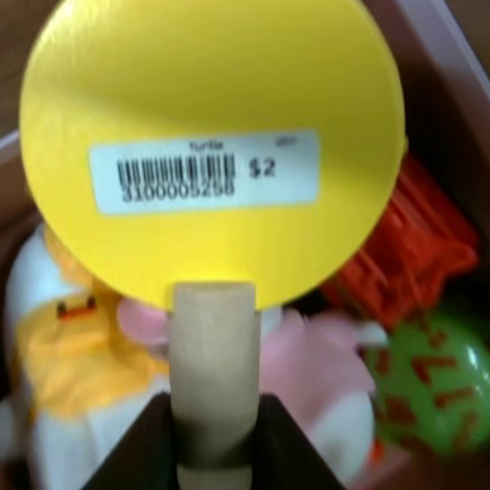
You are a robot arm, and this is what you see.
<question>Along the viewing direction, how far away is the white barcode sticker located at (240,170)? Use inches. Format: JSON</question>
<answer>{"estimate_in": 3.0}</answer>
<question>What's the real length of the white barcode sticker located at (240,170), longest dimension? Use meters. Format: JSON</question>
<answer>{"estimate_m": 0.036}</answer>
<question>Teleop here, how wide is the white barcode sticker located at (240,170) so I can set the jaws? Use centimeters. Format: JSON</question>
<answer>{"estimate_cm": 1.1}</answer>
